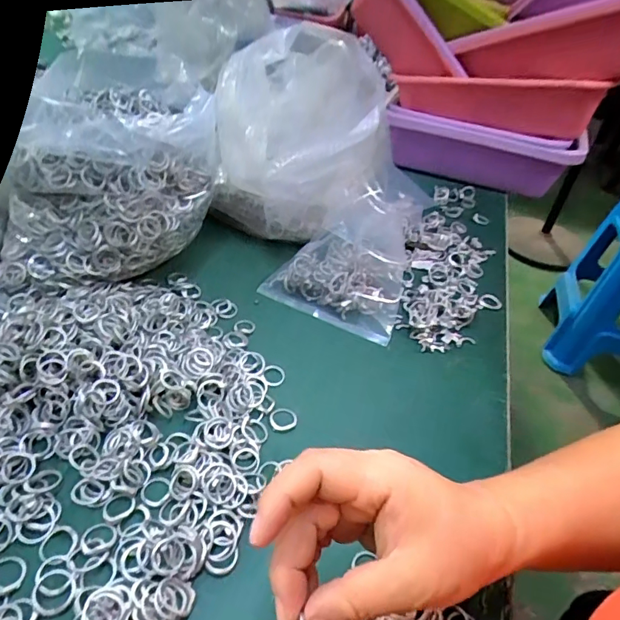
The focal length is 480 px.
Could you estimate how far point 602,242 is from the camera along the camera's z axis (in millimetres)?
1358

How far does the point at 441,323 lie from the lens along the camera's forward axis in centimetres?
46.7

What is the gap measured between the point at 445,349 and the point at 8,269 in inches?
16.19

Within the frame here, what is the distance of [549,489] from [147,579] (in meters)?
0.234

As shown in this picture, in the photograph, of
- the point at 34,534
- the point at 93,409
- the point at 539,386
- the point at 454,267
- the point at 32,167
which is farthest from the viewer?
the point at 539,386

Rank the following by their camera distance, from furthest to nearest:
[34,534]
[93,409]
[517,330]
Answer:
[517,330]
[93,409]
[34,534]

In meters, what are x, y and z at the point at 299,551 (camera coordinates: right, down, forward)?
(-0.005, 0.107, 0.212)

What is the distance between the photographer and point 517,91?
585 millimetres

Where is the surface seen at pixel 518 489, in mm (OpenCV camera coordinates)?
(112, 97, 257)

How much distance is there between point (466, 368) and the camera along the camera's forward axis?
43.9cm

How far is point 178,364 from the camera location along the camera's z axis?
391 millimetres

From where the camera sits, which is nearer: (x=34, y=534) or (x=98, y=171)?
(x=34, y=534)

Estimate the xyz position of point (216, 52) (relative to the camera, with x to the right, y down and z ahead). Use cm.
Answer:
(-15.1, -41.5, 76.9)

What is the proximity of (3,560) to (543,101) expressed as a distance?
0.704 metres

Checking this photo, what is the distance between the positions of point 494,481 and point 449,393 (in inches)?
6.54

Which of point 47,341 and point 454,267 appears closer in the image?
point 47,341

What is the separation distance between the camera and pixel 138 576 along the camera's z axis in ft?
0.926

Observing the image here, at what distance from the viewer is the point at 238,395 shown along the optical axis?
15.29 inches

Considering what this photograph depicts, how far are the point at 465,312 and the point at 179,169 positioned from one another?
0.310 metres

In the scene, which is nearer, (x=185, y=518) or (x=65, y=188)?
(x=185, y=518)

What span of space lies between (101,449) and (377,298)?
0.275m

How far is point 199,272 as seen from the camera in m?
0.523

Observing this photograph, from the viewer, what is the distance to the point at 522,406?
1.308 metres
